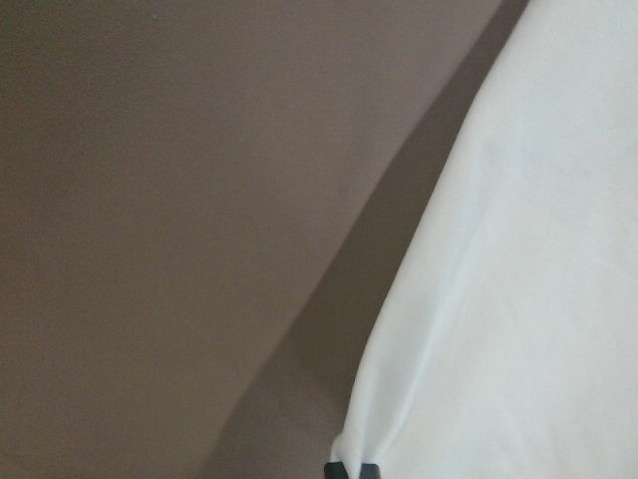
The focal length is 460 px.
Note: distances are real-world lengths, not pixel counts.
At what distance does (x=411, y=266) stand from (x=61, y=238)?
0.144 metres

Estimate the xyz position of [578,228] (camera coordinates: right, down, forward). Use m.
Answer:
(0.117, -0.006, 0.209)

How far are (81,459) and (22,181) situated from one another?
0.115m

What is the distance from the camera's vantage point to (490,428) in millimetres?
200

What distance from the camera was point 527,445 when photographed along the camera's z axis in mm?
203

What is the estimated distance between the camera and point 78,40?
7.44 inches

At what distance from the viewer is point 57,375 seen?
18.7 cm

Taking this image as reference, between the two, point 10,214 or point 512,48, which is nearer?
point 10,214

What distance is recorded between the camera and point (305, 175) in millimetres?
198

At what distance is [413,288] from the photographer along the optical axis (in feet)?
0.635

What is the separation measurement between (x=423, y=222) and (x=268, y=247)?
0.067 m

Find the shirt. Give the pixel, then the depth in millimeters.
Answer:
(518, 300), 204 millimeters

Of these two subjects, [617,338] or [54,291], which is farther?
[617,338]

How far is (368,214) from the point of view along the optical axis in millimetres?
201

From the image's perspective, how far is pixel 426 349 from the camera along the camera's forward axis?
193 mm

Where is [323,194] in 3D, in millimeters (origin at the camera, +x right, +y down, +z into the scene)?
(2, -21, 199)

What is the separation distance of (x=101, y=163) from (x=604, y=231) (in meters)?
0.221
